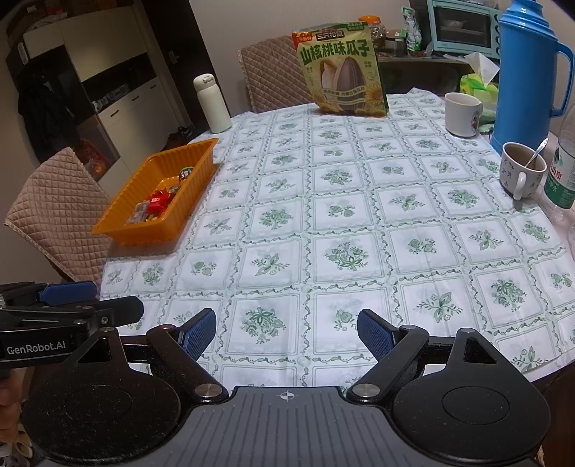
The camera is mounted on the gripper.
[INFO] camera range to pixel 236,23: 3.5 ft
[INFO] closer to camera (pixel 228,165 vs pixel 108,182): pixel 228,165
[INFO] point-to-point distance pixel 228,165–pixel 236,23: 3.8 ft
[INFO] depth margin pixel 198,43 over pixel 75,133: 2.2 ft
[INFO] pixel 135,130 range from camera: 7.1 ft
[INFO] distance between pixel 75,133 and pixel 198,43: 5.6 ft
